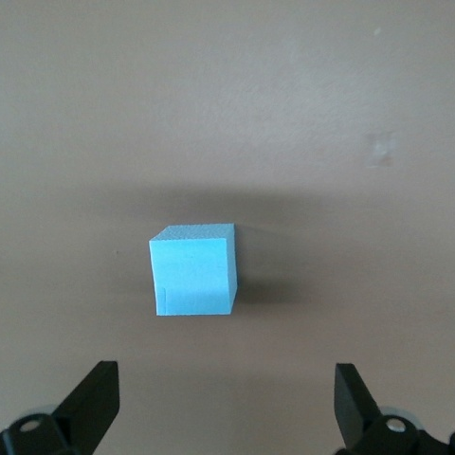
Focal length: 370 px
left or right from the gripper to the blue block: Left
forward reach from the fingertips to the blue block: 12 cm
